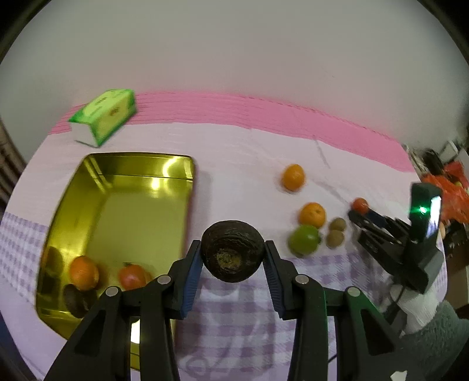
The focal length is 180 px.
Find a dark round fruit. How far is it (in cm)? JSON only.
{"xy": [232, 248], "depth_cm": 10.7}
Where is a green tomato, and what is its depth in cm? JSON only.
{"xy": [303, 241], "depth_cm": 19.0}
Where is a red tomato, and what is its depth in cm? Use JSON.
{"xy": [360, 205], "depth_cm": 24.3}
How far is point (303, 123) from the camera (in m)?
0.382
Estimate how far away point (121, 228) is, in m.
0.198
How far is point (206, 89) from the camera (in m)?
0.401
